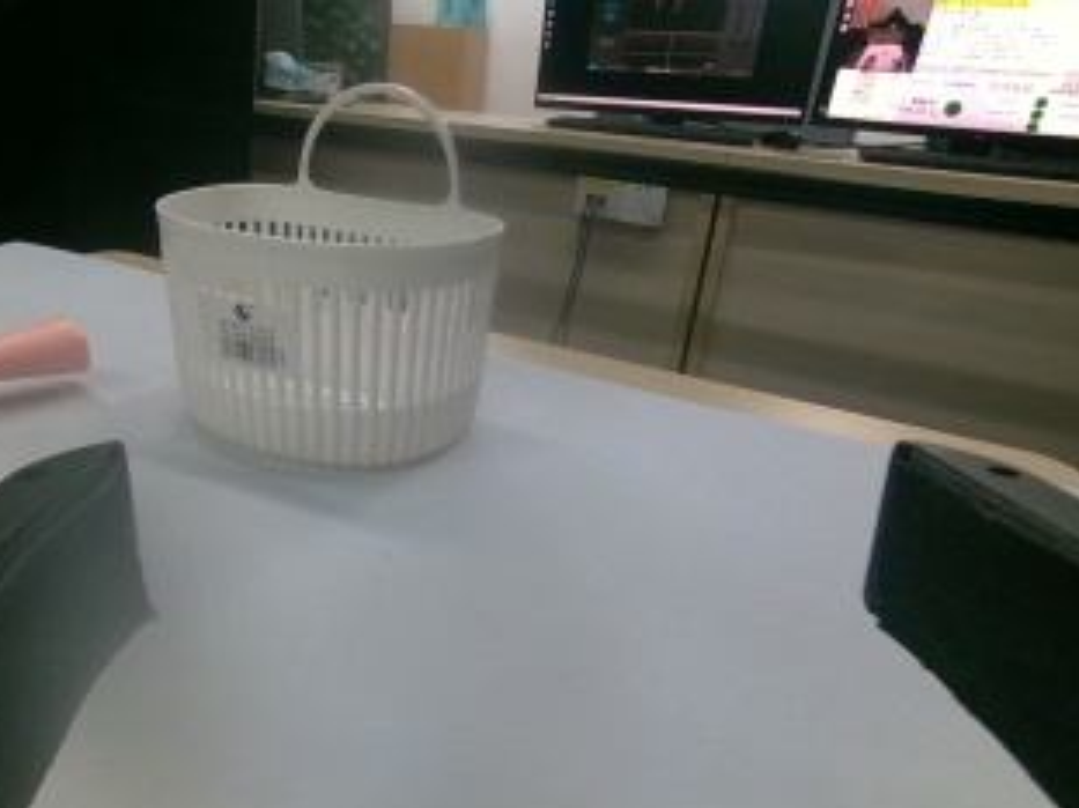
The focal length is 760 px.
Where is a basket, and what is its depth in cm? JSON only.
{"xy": [331, 320], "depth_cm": 29.7}
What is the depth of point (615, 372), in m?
0.538
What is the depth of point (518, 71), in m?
3.662
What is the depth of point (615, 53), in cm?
169.4
